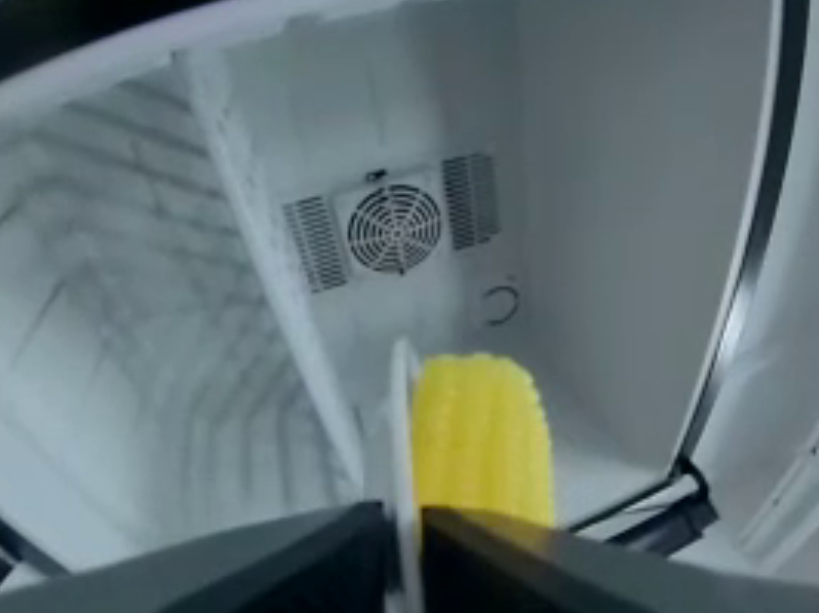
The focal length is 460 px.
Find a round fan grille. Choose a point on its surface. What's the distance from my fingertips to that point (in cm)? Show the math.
Where the fingertips would meet: pixel (443, 495), depth ≈ 11.0 cm
Round fan grille: pixel (395, 229), depth ≈ 38.2 cm
Forward = object depth - fingertip depth = 38.2 - 11.0 = 27.2 cm
Right of the fingertips ≈ -2.1 cm
Down from the fingertips ≈ -9.7 cm
Straight-line distance = √(forward² + right² + down²) = √(27.2² + (-2.1)² + (-9.7)²) = 29.0 cm
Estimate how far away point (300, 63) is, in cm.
30.0
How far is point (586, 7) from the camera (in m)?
0.25
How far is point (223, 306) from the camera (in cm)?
38.2
